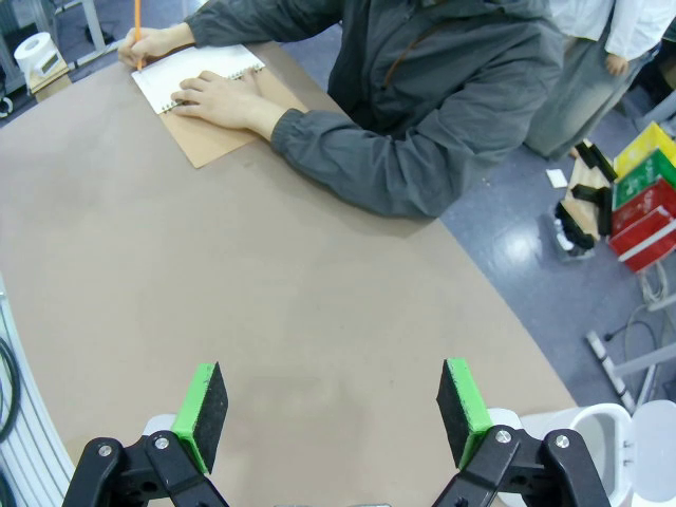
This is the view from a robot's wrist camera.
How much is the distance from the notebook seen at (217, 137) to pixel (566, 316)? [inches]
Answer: Roughly 67.2in
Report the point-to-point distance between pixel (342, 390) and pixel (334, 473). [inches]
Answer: Roughly 3.9in
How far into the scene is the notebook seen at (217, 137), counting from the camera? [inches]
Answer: Roughly 21.3in
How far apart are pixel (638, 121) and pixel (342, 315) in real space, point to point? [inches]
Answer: Roughly 140.1in
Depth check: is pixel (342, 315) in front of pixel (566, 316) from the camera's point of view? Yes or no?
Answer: Yes
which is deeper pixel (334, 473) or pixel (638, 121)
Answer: Pixel (638, 121)
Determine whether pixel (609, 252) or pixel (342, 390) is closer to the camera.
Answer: Pixel (342, 390)
